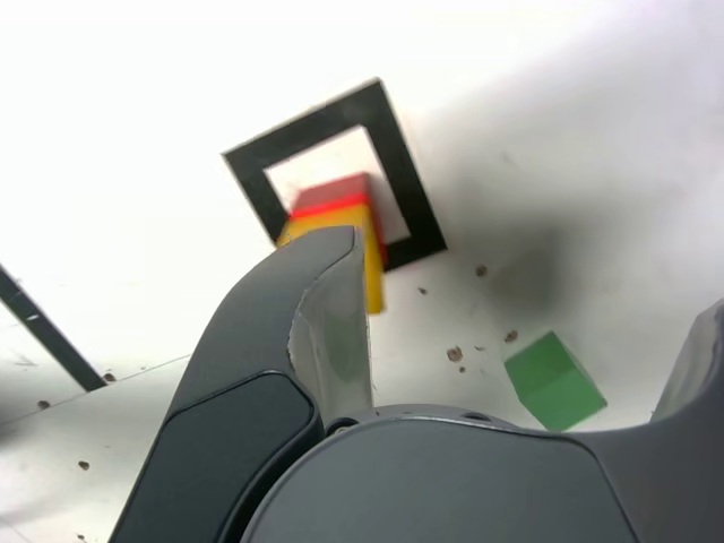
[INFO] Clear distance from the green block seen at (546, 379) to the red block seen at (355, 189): 131 mm
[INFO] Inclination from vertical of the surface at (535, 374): 1°
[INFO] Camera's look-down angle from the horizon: 64°
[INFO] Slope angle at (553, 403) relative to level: 7°
